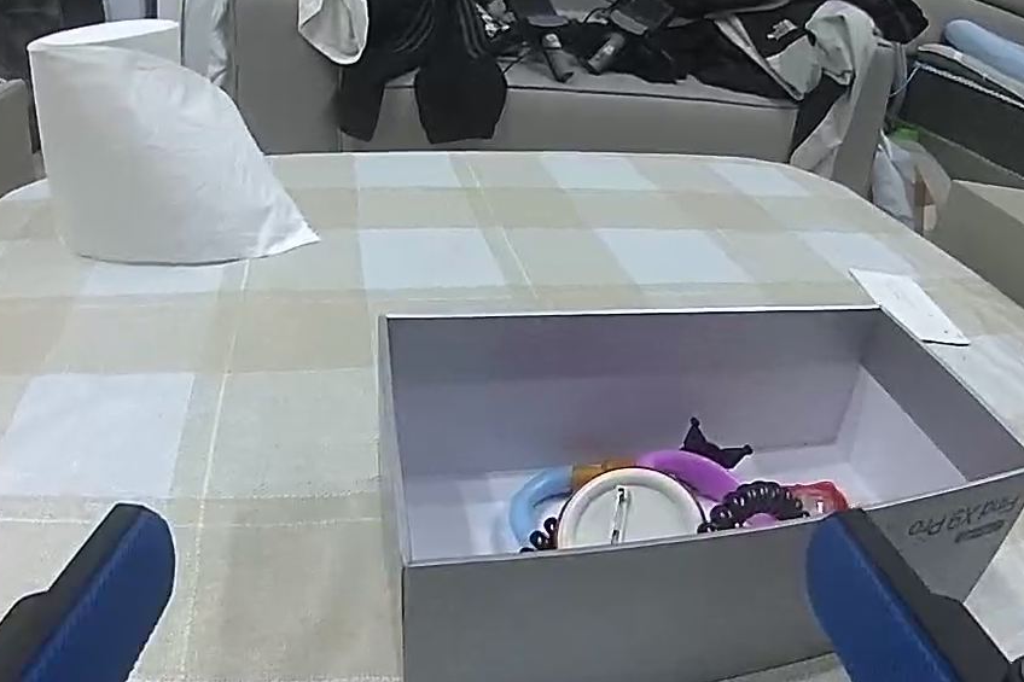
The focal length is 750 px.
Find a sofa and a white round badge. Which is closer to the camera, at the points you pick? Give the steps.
Sofa: at (547, 115), depth ≈ 125.1 cm
White round badge: at (626, 513), depth ≈ 19.7 cm
Compare the depths: 19.7 < 125.1
Closer: white round badge
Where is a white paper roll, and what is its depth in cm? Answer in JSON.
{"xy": [137, 145], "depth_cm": 35.0}
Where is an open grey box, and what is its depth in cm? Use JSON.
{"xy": [608, 634], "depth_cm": 15.5}
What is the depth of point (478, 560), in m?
0.137
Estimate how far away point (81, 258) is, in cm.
37.4
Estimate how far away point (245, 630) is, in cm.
18.5
